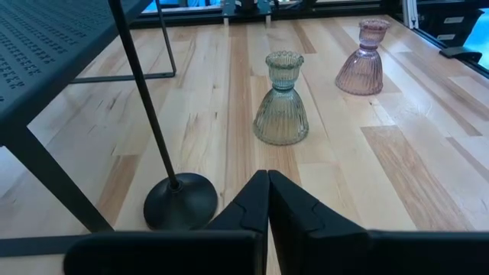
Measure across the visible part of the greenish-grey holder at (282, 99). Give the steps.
True size ≈ 10.8 cm
Edges: (280, 51), (280, 145)
Size in the image = 145 - 51 = 94 px
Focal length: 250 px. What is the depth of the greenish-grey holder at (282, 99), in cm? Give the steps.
Distance = focal length · true size / size in the image = 250 · 10.8 / 94 = 28.7 cm
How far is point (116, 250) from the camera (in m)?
0.04
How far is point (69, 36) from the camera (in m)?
0.21
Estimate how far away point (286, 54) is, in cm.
27.5
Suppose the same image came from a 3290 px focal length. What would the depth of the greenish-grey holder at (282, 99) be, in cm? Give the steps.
Distance = focal length · true size / size in the image = 3290 · 10.8 / 94 = 378.0 cm
